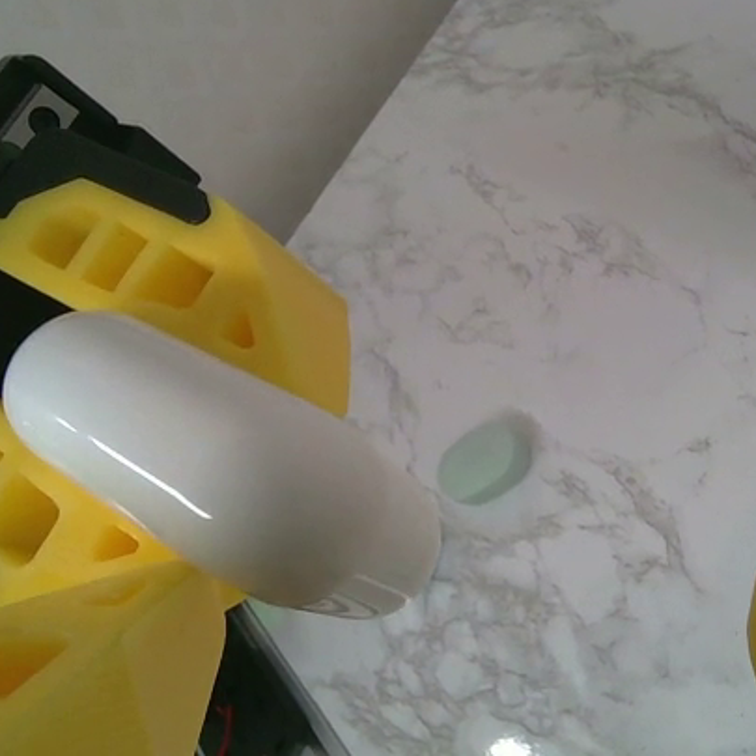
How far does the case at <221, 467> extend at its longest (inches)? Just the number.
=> 2.4
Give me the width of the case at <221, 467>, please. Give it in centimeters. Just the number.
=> 2.2
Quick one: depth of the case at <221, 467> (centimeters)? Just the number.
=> 8.1
